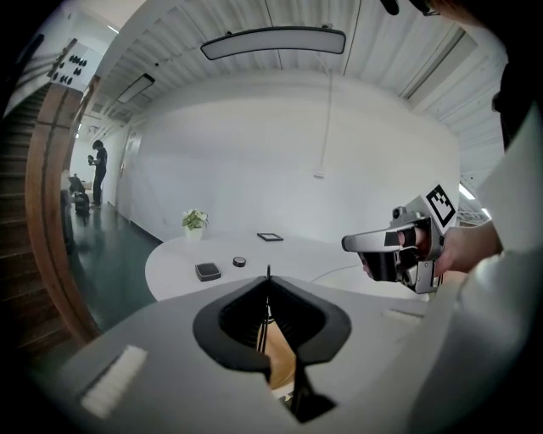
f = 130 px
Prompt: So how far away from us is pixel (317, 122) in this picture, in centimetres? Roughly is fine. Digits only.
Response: 103

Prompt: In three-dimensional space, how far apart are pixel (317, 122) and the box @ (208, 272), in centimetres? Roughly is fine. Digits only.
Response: 141

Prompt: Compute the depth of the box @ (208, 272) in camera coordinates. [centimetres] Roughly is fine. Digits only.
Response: 34

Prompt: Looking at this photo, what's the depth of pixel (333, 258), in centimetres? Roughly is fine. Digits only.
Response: 72

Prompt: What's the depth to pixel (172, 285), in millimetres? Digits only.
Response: 261

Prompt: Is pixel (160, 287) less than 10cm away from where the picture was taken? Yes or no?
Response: No

